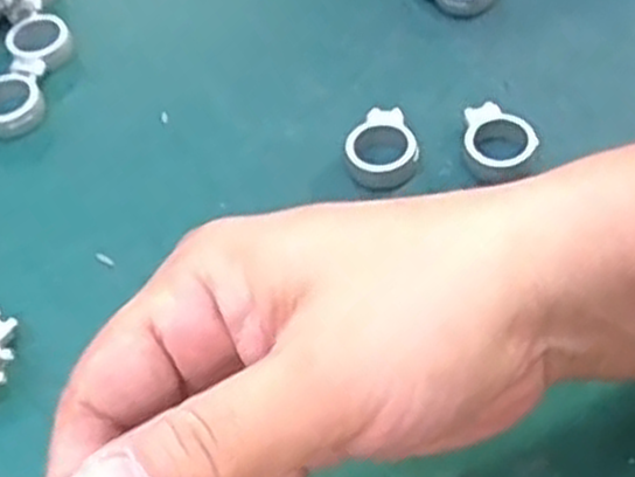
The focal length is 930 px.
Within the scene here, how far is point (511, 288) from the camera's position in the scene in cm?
18.8

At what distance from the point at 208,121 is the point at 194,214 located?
4.5 cm

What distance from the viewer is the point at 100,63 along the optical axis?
1.277ft

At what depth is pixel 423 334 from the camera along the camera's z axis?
0.582 ft

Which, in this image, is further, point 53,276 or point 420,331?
point 53,276

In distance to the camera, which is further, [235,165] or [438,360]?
[235,165]

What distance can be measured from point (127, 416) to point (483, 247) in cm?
8.2

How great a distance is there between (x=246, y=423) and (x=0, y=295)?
0.182 m

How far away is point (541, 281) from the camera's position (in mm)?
191

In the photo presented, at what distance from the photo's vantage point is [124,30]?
0.398m

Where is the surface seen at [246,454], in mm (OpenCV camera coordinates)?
(-13, 40, 174)

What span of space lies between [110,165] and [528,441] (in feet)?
0.614

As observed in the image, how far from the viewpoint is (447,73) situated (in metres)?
0.368

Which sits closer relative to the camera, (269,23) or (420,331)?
(420,331)

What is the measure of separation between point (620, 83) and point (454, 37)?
69 mm

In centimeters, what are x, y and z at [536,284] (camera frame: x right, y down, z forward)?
(4.5, 1.0, 19.0)

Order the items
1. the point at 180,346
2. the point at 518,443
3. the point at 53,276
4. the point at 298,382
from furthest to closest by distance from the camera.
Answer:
1. the point at 53,276
2. the point at 518,443
3. the point at 180,346
4. the point at 298,382

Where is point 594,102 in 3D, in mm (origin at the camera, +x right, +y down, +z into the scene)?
(106, -52, 351)

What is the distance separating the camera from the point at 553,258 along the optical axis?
0.193m

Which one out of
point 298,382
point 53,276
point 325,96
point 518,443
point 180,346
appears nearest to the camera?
point 298,382

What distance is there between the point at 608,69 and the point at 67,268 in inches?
8.57

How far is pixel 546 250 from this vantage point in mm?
193

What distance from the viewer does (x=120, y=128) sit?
37.1 cm
